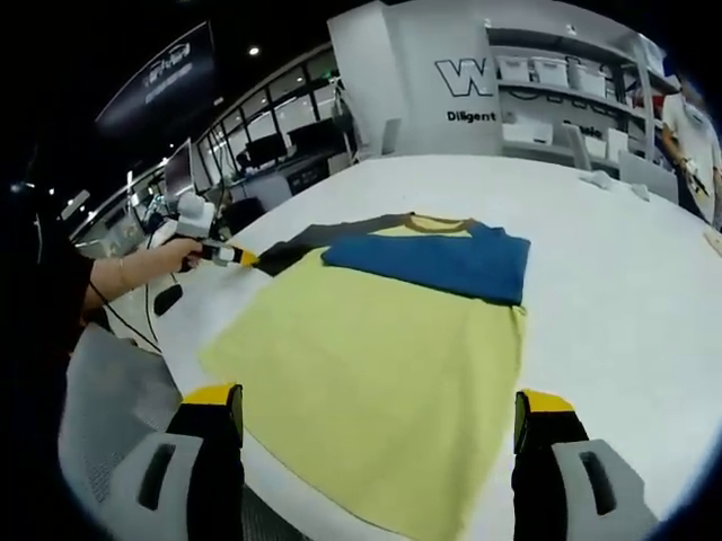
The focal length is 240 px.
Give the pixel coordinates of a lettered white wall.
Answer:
(474,80)

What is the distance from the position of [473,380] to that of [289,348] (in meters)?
0.195

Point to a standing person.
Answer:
[692, 124]

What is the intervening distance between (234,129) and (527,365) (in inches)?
233.73

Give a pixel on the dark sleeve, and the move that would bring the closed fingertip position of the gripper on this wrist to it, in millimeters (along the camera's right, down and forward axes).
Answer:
[320,234], offset (-117, -150, 331)

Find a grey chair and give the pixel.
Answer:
(107, 396)

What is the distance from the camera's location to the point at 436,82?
5.938ft

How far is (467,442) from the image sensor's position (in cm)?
14.0

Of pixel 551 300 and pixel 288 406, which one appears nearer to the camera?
pixel 288 406

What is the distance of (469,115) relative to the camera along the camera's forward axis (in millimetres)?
1916

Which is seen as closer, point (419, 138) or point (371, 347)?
point (371, 347)

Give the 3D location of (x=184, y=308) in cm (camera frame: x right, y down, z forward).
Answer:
(-39.7, 5.4, 38.1)

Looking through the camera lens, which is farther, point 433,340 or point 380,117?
point 380,117

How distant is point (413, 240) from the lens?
1.218ft

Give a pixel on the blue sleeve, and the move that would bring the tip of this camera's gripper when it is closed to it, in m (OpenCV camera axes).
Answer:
(433, 262), offset (0.070, -0.083, 0.188)

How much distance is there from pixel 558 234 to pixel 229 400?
0.468 meters

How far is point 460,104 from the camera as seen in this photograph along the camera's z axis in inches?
73.85

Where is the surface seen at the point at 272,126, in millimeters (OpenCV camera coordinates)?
(-1900, -2918, 3456)

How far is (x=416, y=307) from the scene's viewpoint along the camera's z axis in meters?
0.265

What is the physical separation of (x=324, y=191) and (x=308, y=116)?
11.383 ft

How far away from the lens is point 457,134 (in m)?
2.117

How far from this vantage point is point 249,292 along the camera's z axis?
1.202ft
